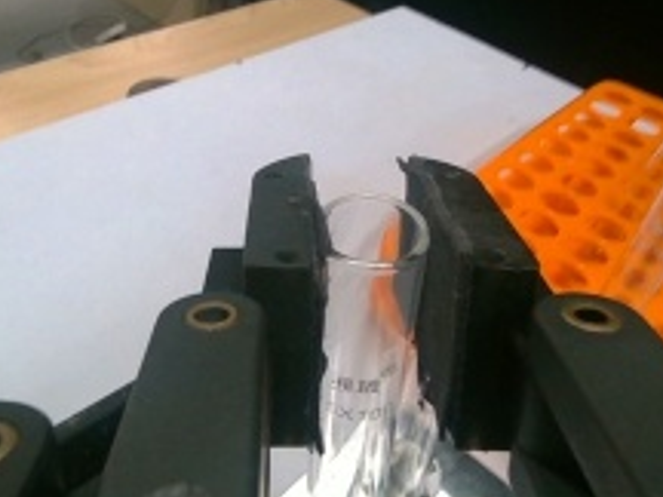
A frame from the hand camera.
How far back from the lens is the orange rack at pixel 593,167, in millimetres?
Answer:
334 millimetres
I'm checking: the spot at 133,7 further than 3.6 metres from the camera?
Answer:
no
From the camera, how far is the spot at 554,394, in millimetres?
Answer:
70 millimetres
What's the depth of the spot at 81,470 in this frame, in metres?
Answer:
0.068 metres
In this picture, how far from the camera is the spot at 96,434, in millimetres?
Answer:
71 millimetres
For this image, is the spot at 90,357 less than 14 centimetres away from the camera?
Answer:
no
